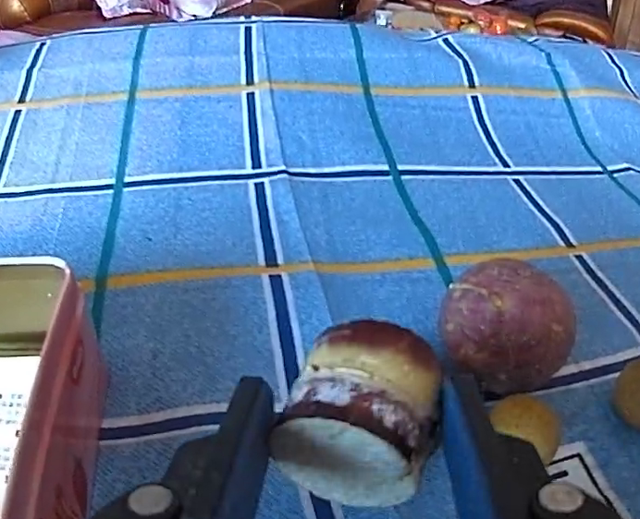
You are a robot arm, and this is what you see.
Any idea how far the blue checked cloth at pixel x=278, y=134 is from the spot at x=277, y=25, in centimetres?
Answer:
Around 11.6 cm.
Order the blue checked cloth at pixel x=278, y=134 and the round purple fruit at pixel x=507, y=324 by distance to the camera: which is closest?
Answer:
Closer: the round purple fruit
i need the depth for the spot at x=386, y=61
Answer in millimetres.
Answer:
381 mm from the camera.
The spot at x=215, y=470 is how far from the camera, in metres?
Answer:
0.087 m.
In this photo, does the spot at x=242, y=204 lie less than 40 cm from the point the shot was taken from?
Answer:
yes
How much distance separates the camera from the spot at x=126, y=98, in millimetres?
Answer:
Its depth is about 337 mm.
